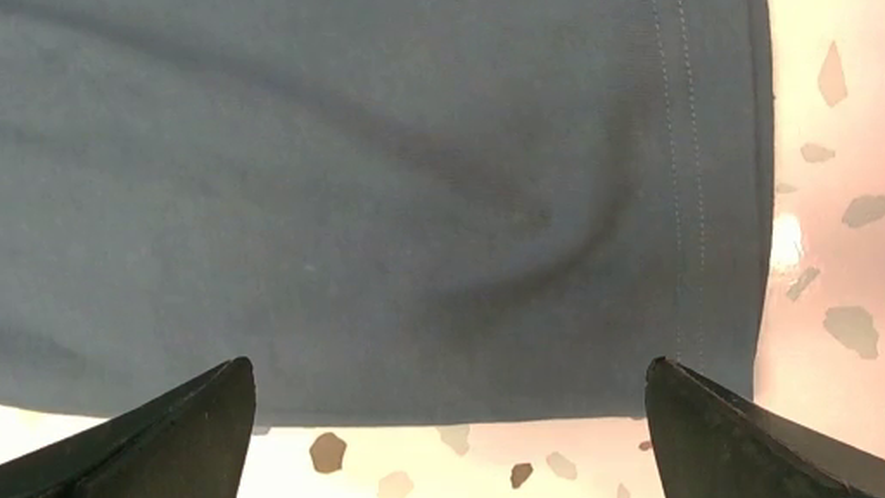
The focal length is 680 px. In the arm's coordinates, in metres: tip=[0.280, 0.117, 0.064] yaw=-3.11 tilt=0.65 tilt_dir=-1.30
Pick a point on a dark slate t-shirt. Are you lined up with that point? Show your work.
Dark slate t-shirt: pixel (412, 139)
Going straight down, the gripper lands at: (482, 311)
Error right in the picture ≈ -0.019 m
Error up in the picture ≈ 0.050 m
Picture right, in the arm's axes = (cos(yaw), sin(yaw)) = (cos(-3.11), sin(-3.11)) = (-1.000, -0.032)
Picture up, in the arm's axes = (-sin(yaw), cos(yaw)) = (0.032, -1.000)
Move = error right × picture right + error up × picture up = -0.019 × (-1.000, -0.032) + 0.050 × (0.032, -1.000) = (0.021, -0.049) m
Goal = tip + move = (0.280, 0.117) + (0.021, -0.049) = (0.301, 0.068) m
Length of the move = √(0.021² + (-0.049)²) = 0.053 m
Lined up (within 0.02 m)? 0.053 ≥ 0.02, so no
